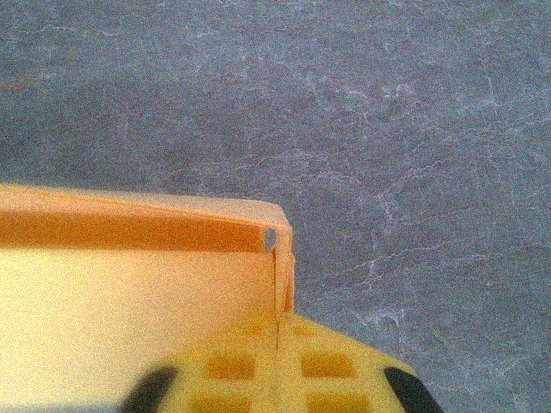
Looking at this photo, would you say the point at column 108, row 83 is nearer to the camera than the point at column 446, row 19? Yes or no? yes
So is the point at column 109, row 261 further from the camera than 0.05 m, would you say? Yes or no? yes
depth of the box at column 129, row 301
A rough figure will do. approximately 0.09 m
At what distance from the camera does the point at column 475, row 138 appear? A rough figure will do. approximately 0.24 m
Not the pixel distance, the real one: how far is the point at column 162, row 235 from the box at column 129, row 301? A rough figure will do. approximately 0.02 m
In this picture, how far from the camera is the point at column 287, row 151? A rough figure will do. approximately 0.22 m
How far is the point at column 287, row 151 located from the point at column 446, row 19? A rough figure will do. approximately 0.18 m
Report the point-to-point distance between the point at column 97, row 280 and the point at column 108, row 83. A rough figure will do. approximately 0.18 m
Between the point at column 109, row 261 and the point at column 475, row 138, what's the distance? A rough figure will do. approximately 0.25 m
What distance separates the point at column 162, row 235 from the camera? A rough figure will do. approximately 0.10 m
